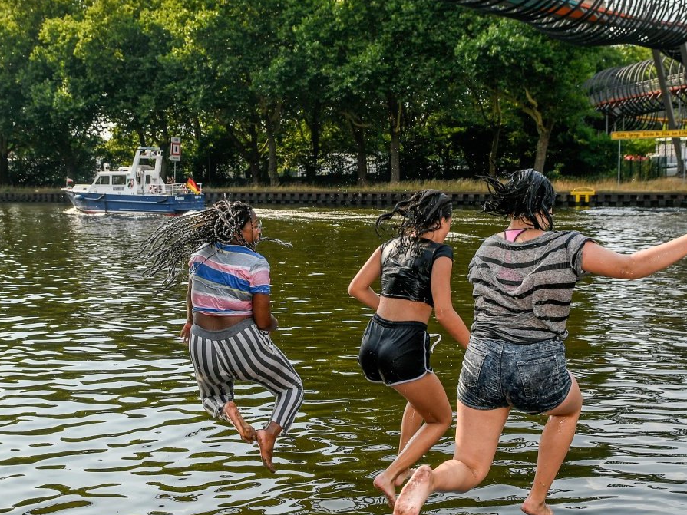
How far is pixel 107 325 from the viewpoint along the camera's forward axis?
1324 centimetres

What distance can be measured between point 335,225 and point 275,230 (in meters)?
3.44

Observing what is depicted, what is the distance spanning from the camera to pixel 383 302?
569cm

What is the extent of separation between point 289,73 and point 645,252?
52.4 meters

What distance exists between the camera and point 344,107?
2297 inches

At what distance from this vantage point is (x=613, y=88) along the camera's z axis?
67.5 metres

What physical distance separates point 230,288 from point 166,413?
2.67m

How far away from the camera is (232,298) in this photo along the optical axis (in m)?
6.13

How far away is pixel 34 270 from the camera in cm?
2113

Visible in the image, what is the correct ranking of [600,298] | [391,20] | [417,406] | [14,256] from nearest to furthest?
1. [417,406]
2. [600,298]
3. [14,256]
4. [391,20]

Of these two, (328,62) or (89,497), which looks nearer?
(89,497)

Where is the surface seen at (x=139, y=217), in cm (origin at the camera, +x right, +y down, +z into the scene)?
(-948, -186, 4508)

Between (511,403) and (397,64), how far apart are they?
49018 millimetres

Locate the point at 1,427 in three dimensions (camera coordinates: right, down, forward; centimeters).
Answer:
(-281, 139, 806)

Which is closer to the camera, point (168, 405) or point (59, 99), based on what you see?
point (168, 405)

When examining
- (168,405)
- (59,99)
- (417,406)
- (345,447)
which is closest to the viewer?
(417,406)

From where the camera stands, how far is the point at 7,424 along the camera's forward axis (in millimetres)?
8133

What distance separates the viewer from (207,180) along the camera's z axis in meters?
73.0

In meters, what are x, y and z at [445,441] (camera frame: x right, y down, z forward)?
(0.79, 1.43, 7.51)

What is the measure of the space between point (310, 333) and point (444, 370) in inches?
109

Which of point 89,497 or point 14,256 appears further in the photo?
point 14,256

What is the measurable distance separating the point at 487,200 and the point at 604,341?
7.11 metres

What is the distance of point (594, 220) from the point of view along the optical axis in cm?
3689
